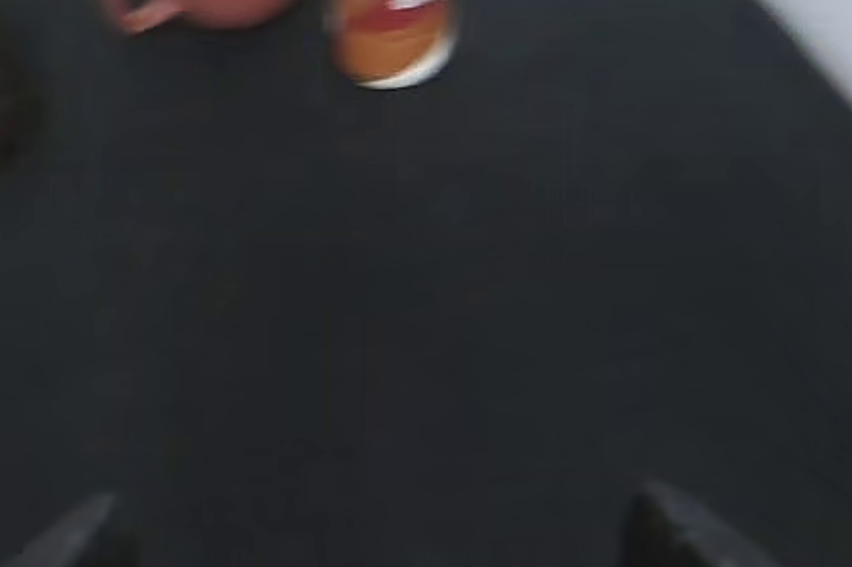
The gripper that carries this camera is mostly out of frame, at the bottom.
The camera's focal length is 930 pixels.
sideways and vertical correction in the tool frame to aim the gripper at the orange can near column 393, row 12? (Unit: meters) Move 0.011 m right and 0.046 m up.
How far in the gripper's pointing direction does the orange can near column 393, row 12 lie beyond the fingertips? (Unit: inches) About 12.8 in.
